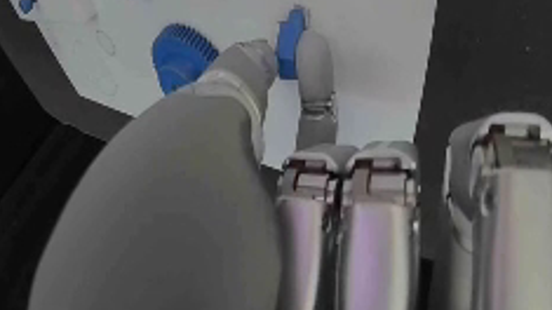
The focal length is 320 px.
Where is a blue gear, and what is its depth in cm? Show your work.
Pixel: (182, 55)
Endpoints: (157, 78), (199, 36)
Size in pixels = √((199 − 157)² + (78 − 36)²) = 59 px
Physical size ≈ 3.8 cm
Distance = focal length × physical size / size in pixels = 320 × 3.8 / 59 = 20.6 cm
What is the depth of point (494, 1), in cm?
9.9
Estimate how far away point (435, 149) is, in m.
0.158
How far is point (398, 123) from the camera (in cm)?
15.8
